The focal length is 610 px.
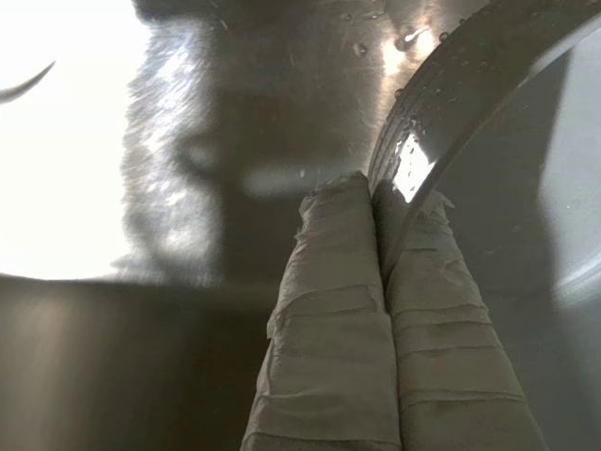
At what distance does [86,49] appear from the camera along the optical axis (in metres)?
0.26

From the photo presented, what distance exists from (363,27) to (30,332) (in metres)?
0.21

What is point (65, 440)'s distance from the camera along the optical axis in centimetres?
25.0

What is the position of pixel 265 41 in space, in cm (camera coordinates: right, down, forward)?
(-1.6, -8.4, 27.9)

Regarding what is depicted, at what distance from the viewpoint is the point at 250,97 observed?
0.960 feet

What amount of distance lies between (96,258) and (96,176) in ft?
0.16

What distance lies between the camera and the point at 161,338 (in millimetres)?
300

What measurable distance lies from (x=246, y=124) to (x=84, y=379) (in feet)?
0.46

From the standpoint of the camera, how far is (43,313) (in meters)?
0.29

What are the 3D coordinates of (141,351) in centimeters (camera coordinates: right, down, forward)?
(-7.7, 6.1, 29.1)

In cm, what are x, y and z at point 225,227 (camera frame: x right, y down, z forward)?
(-4.1, 0.1, 32.6)

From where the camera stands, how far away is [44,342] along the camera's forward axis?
28.1cm

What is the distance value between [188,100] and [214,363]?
0.13 metres

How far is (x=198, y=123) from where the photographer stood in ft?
0.96

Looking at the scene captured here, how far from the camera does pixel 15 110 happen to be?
0.875 ft

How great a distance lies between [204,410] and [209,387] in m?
0.01

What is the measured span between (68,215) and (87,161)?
3.1cm

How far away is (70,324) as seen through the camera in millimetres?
292
